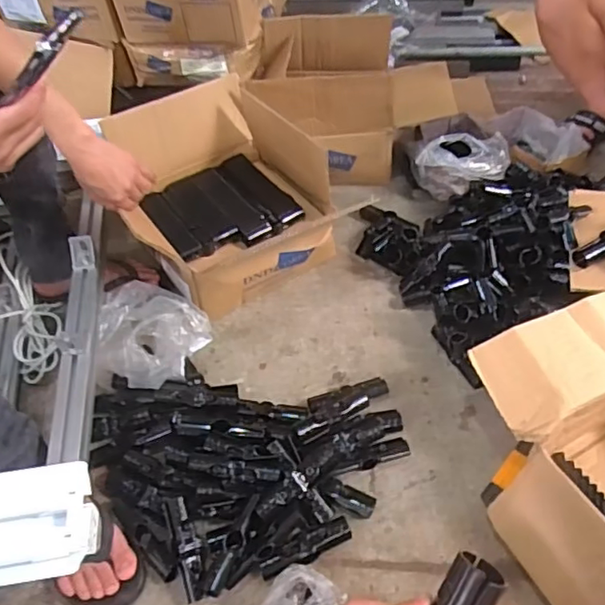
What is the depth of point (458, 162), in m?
1.20
